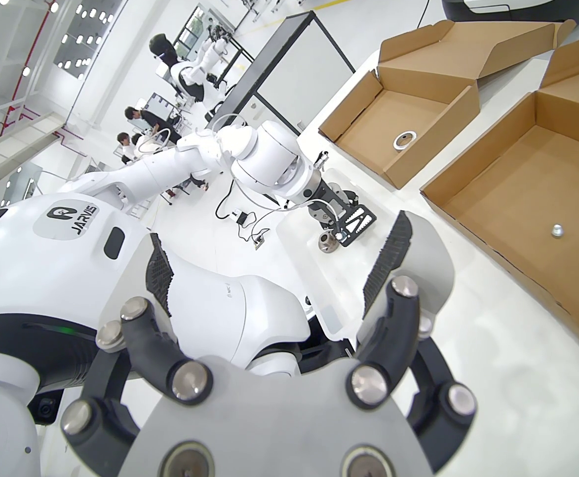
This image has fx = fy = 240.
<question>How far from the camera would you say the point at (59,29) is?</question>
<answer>about 12.3 feet</answer>
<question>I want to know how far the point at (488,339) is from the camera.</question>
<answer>about 1.0 feet</answer>
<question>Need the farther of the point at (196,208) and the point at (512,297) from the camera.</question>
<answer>the point at (196,208)</answer>
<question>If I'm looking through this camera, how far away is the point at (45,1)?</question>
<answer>about 10.9 feet</answer>
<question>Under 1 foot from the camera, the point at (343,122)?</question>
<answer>nope</answer>
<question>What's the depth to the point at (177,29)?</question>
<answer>about 14.0 feet</answer>
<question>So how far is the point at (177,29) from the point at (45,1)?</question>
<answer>about 7.7 feet</answer>
